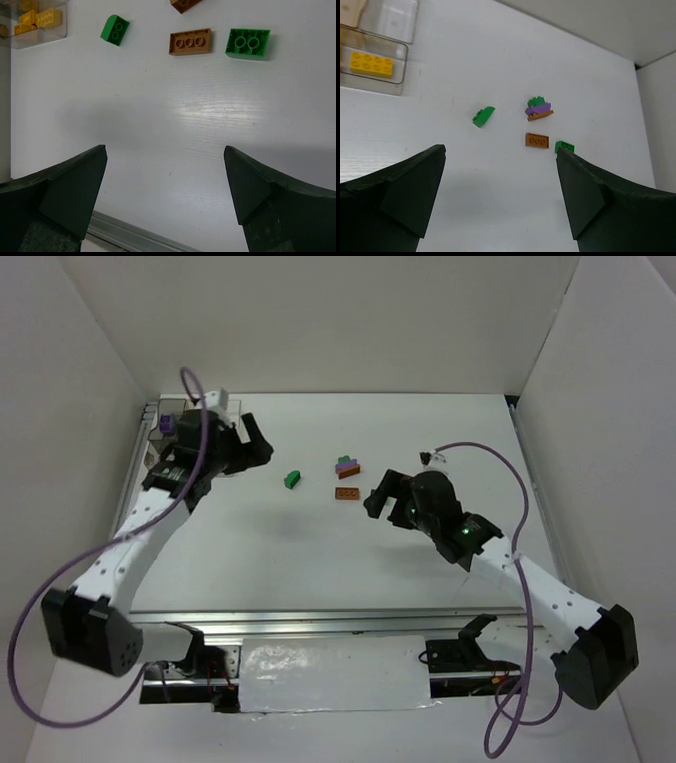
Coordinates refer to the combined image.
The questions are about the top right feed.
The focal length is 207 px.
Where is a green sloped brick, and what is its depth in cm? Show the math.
Location: (483, 116)
Edge pixels: (476, 125), (490, 106)
Apparent size = sqrt((490 - 476)^2 + (125 - 106)^2) = 24 px
Actual size: about 5.1 cm
Distance from the camera = focal length * actual size / apparent size = 207 * 5.1 / 24 = 44.0 cm
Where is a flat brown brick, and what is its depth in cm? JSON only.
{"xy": [536, 141], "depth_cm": 51.5}
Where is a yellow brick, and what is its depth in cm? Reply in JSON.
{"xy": [371, 63], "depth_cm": 36.4}
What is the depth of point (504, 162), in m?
0.468
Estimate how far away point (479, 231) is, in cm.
40.8
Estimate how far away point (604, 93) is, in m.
0.707
